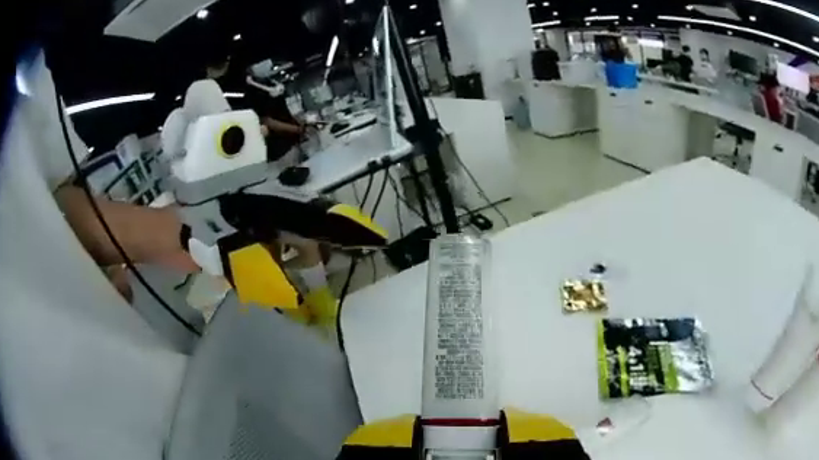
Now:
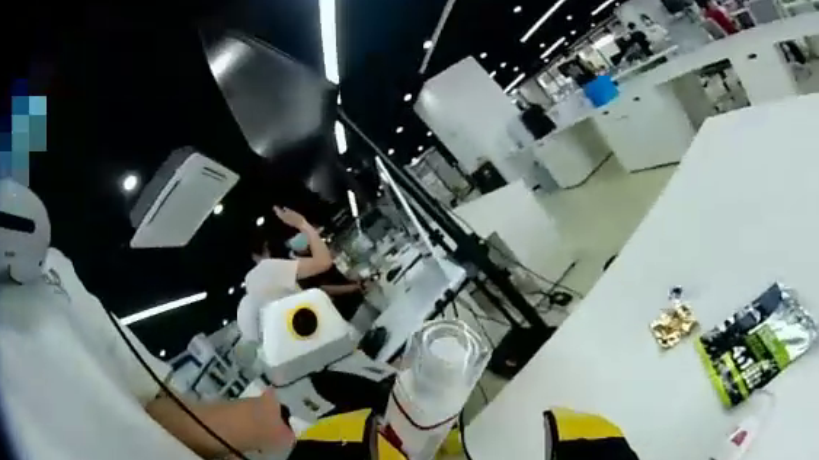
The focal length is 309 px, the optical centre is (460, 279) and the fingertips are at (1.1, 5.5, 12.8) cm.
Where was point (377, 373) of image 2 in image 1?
[297, 196]
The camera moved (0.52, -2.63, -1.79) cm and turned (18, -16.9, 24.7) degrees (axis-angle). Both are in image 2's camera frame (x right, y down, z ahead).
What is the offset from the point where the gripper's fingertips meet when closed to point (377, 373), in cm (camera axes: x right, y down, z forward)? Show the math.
Match in image 1: (297, 196)
Lens distortion: too large to triangulate
Depth by eye ≈ 21.9 cm
Right of the camera ≈ -6.3 cm
Down from the camera ≈ 7.1 cm
Offset = (right, down, depth) - fingertips = (-6.3, 7.1, 21.9) - (1.1, 5.5, 12.8) = (-7.4, 1.6, 9.1) cm
Between the fingers? no
